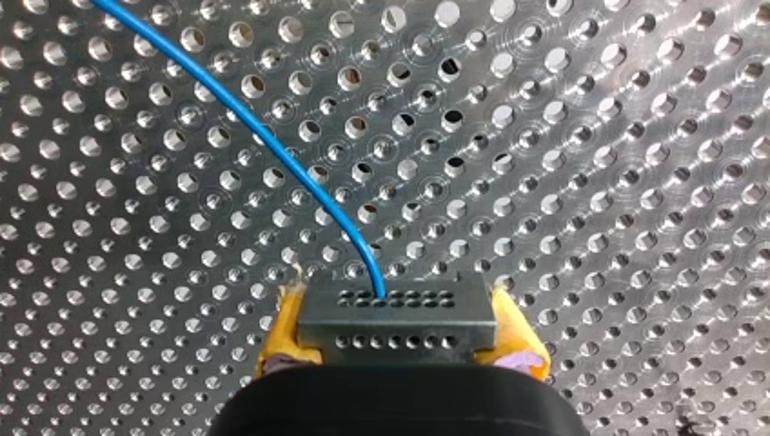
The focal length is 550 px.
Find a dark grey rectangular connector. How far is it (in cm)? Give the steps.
Position in the image: (429, 326)
Endpoints: (300, 321), (492, 318)
Size in the image = √((492 - 300)² + (321 - 318)²) = 192 px
True size ≈ 4.0 cm
Distance from the camera = focal length · true size / size in the image = 550 · 4.0 / 192 = 11.5 cm
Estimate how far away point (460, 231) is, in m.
0.25
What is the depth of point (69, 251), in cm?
27.4
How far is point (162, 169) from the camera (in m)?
0.25
